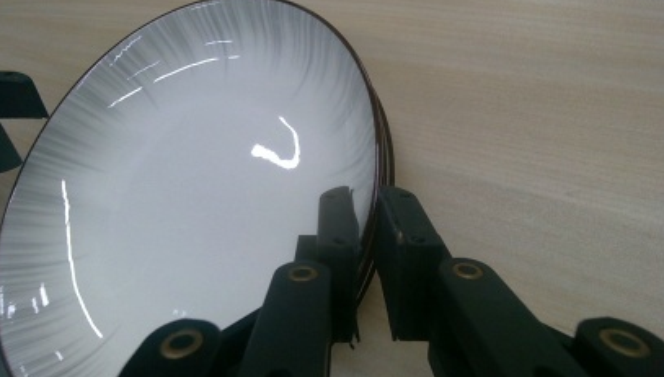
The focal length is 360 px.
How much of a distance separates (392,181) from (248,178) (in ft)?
0.24

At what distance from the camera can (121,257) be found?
18.2cm

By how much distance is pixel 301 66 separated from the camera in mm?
167

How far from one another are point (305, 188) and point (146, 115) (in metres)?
0.11

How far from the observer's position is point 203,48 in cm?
18.4

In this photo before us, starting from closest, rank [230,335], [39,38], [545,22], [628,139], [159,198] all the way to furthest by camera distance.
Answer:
[230,335]
[628,139]
[545,22]
[159,198]
[39,38]

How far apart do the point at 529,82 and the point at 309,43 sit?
0.10 metres

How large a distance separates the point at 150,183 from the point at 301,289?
0.16m

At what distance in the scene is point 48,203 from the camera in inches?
7.19

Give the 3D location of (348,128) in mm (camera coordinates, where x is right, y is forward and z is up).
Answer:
(7, 147, 25)

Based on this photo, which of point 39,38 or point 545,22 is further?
point 39,38

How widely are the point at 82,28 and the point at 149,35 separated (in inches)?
6.78

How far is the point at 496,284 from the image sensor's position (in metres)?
0.06

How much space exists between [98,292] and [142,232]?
3.5 cm

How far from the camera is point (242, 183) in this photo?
0.17 m

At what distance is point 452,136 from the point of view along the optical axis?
0.521ft

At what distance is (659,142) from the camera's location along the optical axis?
131 millimetres

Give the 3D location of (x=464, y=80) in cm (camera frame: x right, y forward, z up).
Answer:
(6.2, 16.5, 5.0)

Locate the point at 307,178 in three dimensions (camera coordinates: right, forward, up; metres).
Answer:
(-0.011, 0.159, 0.004)

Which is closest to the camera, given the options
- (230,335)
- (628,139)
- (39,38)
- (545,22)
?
(230,335)

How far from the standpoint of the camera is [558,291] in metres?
0.13

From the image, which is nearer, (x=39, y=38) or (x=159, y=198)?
(x=159, y=198)

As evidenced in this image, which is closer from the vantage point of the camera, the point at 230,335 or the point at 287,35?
the point at 230,335
